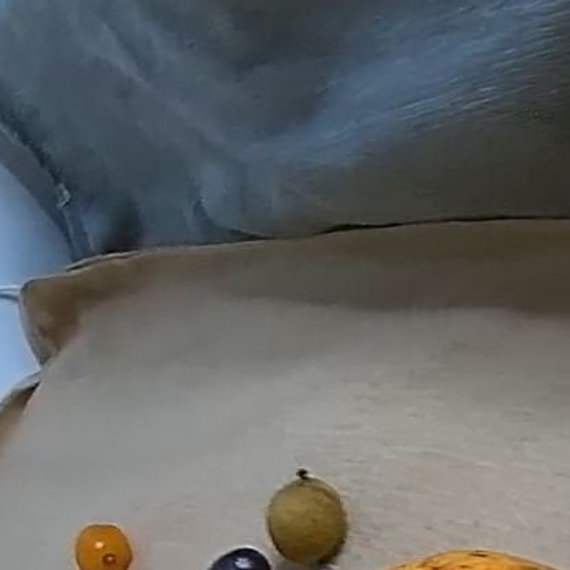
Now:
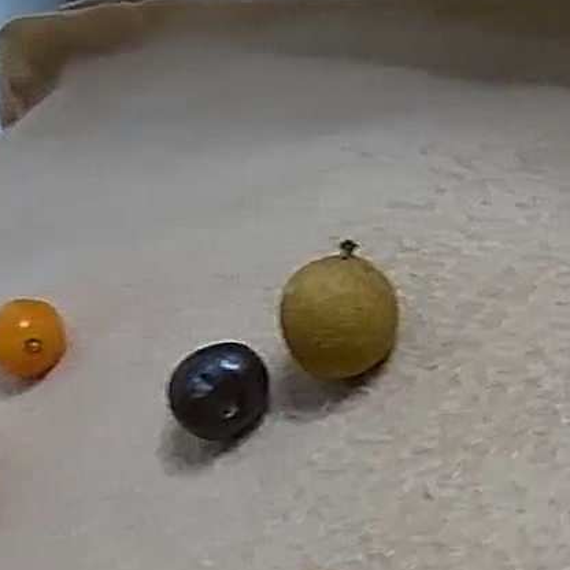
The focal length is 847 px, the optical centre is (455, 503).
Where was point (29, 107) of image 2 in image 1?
[59, 348]
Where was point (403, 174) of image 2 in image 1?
[337, 400]
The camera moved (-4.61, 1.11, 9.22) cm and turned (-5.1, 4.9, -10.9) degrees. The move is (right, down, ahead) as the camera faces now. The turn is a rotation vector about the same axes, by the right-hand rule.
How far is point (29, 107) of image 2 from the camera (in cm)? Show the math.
Match in image 1: (59, 348)
Lens distortion: too large to triangulate
Depth ≈ 33.5 cm
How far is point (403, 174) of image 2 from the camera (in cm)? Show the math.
Match in image 1: (337, 400)
Lens distortion: too large to triangulate
Depth ≈ 21.1 cm
